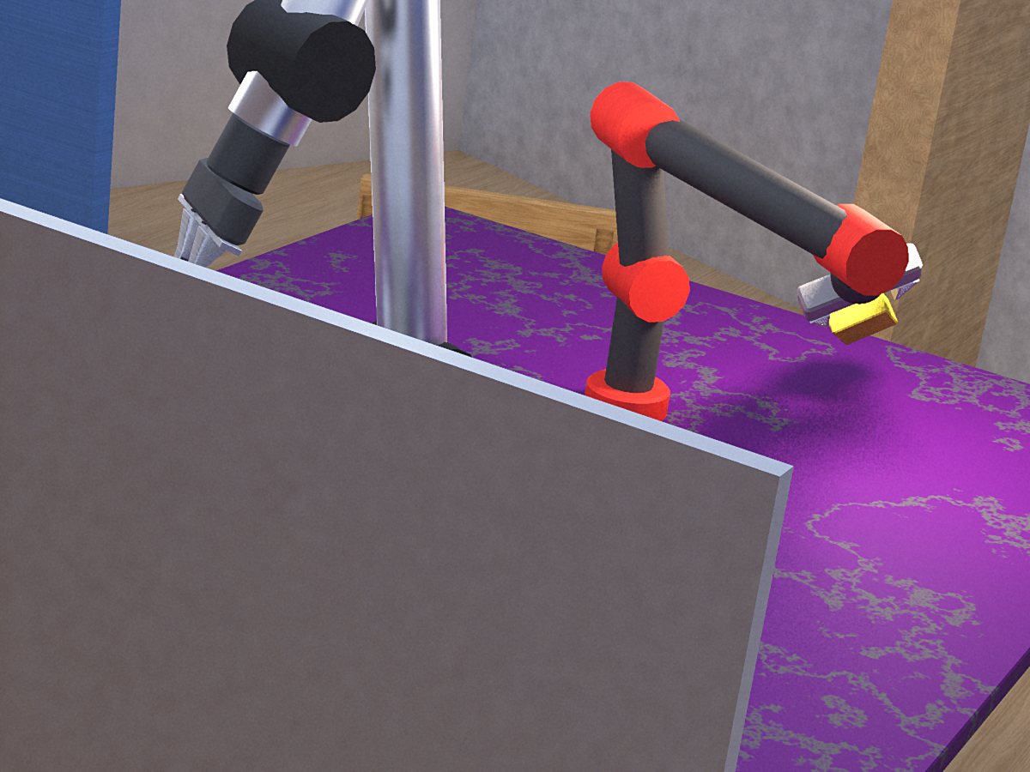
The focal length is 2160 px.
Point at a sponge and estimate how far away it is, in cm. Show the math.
Pixel: (863, 320)
Endpoints: (832, 332), (891, 307)
Apparent span = √((891 − 832)² + (332 − 307)²) = 64 px
Physical span ≈ 7.5 cm
Distance from the camera = focal length × physical span / apparent span = 2160 × 7.5 / 64 = 253.1 cm
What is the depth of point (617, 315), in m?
2.448
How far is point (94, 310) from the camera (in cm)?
146.6
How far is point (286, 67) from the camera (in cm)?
185.4
